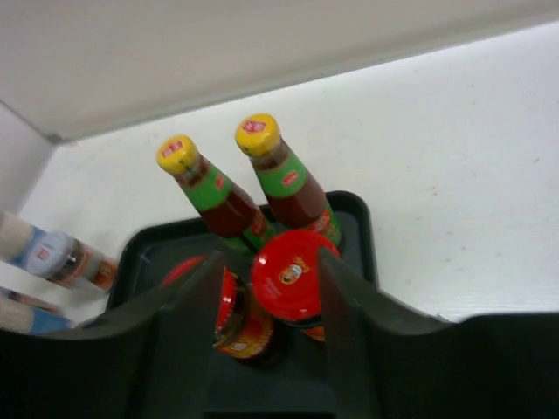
Question: Tell me the distance from the viewpoint to the spot at (x=185, y=191). (Unit: cm) Roughly is fine. Leave out the unit.
Answer: 30

Question: Measured from the camera, is the spot at (x=140, y=24) farther than the spot at (x=412, y=240)? Return a boolean.
Answer: true

Question: Compute the depth of the spot at (x=411, y=14) in camera coordinates. (Unit: cm) Roughly is fine. Leave out the unit.
Answer: 48

Question: Can you tell how far the spot at (x=148, y=258) is from the camera? (Unit: cm) Roughly is fine. Leave out the unit.
Answer: 48

